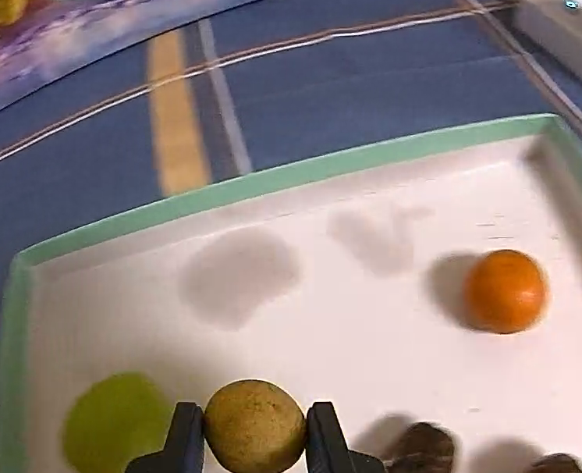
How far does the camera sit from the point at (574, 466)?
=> 13.1 centimeters.
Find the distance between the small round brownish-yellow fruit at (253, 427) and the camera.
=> 10.3 centimeters.
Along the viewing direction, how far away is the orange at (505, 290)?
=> 17.0 centimeters.
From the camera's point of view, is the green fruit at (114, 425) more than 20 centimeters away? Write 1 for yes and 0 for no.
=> 0
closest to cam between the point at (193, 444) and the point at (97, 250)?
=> The point at (193, 444).
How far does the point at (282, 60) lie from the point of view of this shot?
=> 29.9 centimeters.
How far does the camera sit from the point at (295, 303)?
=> 21.2 centimeters.
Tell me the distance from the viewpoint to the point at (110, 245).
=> 23.2 centimeters.
